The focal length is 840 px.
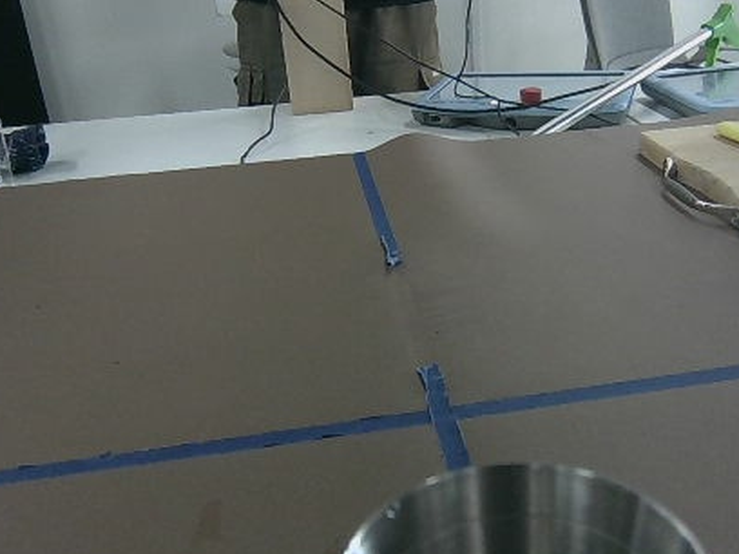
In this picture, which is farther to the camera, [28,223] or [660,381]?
[28,223]

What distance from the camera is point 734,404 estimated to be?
33.3 cm

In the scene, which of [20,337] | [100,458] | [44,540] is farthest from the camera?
[20,337]

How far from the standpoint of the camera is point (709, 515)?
0.276m

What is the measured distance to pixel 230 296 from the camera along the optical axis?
473 mm

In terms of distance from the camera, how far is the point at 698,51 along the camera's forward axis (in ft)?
4.011

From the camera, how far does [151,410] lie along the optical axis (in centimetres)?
37.3

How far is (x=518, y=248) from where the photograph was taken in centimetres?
49.8

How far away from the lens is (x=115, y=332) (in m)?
0.444

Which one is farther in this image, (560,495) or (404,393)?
(404,393)

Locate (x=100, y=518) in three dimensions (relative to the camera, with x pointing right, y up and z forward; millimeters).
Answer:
(-96, -87, 310)

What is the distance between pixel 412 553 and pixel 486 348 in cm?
24.6

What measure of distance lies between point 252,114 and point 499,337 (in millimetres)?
991

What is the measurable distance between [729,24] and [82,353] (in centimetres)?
115.4

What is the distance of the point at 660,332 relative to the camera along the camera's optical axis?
39.1 centimetres

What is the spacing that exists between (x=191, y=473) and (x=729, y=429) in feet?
0.684

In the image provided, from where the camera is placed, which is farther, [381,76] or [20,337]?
[381,76]

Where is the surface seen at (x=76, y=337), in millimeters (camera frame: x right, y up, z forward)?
(-149, -31, 444)

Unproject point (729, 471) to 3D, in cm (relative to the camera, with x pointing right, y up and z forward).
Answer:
(13.0, -7.1, 29.5)

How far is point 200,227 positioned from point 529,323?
0.851 ft

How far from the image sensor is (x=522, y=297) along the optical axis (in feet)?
1.438

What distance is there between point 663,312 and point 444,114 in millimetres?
776

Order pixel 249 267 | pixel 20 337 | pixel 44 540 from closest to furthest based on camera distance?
pixel 44 540 < pixel 20 337 < pixel 249 267
